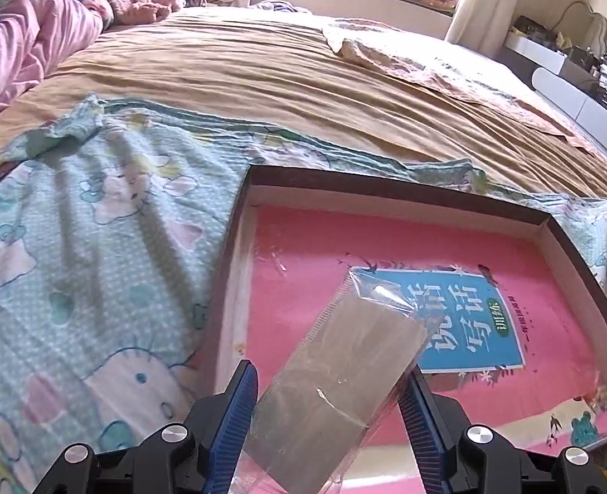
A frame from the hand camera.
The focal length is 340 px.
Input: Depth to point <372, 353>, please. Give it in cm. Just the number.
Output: 11.0
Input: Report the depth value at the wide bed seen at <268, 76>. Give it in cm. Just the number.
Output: 54.1
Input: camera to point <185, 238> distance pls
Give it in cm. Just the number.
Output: 23.7
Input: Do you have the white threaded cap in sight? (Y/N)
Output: N.
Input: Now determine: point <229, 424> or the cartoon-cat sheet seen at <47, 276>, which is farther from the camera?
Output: cartoon-cat sheet seen at <47, 276>
